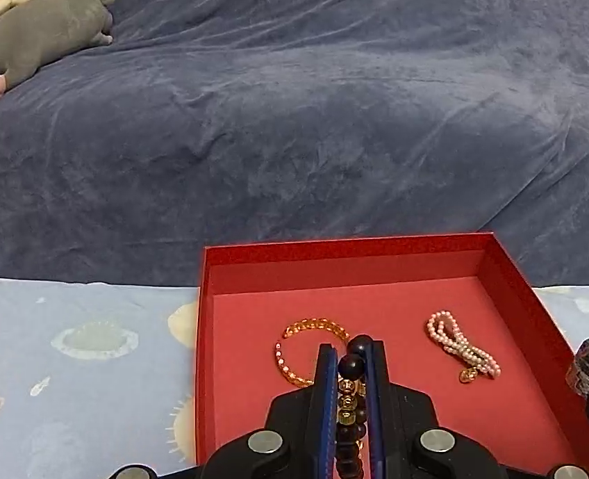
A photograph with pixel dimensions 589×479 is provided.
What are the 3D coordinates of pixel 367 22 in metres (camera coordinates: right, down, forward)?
(0.167, -0.542, 0.967)

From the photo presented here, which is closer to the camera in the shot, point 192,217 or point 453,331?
point 453,331

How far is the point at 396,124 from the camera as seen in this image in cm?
72.6

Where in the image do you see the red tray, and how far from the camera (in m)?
(339,250), 0.334 m

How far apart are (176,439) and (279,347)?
0.098 metres

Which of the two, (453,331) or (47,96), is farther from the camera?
(47,96)

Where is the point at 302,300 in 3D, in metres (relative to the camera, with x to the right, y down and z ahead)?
(0.006, 0.049, 0.343)

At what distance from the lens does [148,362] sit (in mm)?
294

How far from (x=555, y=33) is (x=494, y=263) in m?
1.053

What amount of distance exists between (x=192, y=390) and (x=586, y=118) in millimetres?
918

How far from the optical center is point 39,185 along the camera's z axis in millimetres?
778

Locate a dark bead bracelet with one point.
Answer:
[351, 413]

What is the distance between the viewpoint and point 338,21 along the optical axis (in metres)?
0.969

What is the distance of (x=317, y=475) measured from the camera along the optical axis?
0.069 m

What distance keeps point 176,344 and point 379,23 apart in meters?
0.948

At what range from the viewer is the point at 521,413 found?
0.834ft

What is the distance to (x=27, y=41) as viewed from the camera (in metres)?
0.783

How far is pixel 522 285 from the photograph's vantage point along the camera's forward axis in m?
0.295

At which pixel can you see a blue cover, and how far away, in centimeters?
(324, 62), 85.5 centimeters

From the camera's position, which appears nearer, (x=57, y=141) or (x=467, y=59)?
(x=57, y=141)
